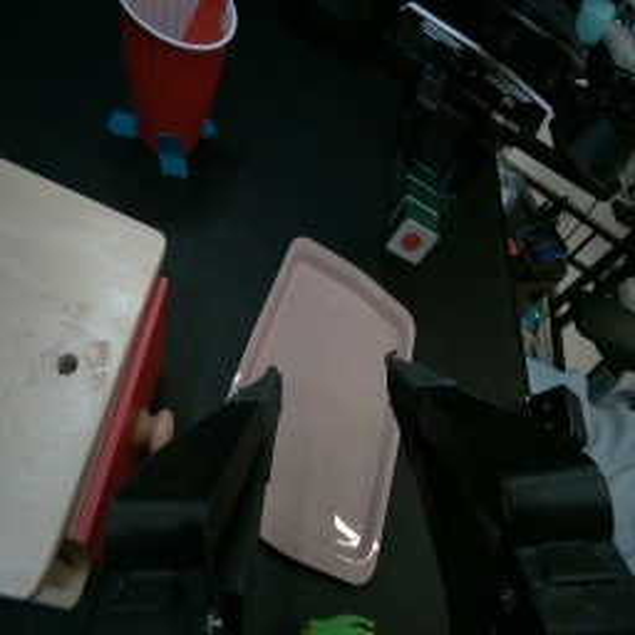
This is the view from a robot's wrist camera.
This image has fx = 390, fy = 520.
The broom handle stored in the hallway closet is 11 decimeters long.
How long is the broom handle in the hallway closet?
11 decimeters
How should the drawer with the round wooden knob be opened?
Grip the knob and pull gently
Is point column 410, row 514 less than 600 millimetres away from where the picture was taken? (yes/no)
yes
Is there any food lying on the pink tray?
No, the pink tray is empty.
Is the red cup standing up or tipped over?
Standing upright
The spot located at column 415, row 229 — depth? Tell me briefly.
Its depth is about 407 millimetres.
